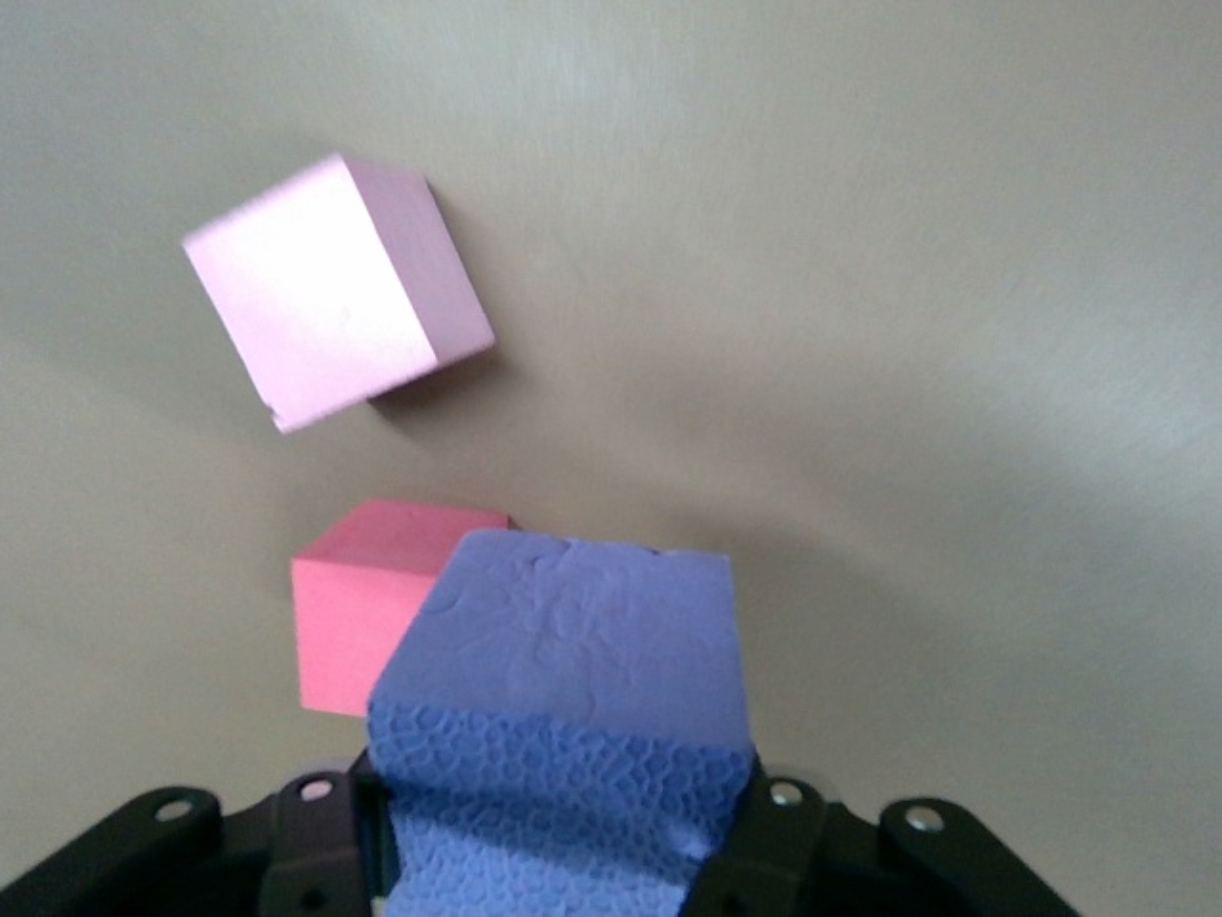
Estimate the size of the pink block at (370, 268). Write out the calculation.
Actual size ≈ 7.8 cm
Edge pixels: (229, 331), (448, 235)
Apparent size = sqrt((448 - 229)^2 + (331 - 235)^2) = 239 px
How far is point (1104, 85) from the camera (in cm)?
22.8
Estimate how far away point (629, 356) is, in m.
0.272
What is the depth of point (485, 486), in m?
0.295
